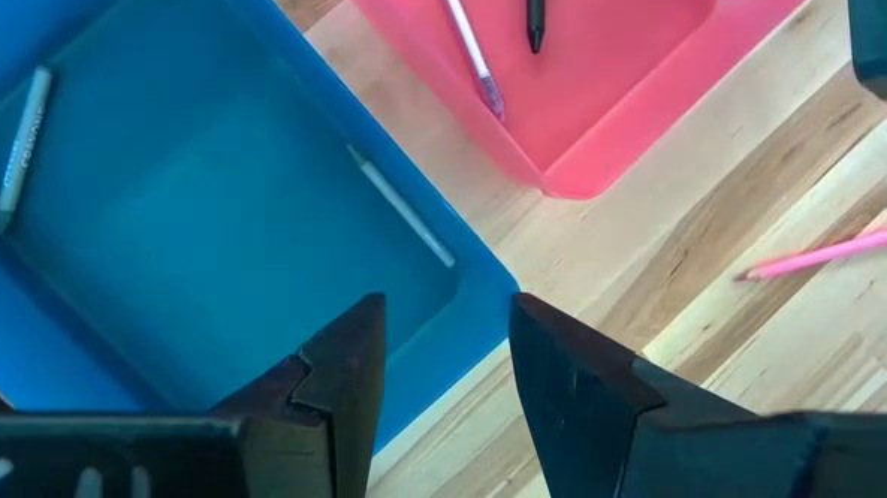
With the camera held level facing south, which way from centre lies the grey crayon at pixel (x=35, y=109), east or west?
east
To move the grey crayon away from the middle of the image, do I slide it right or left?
left
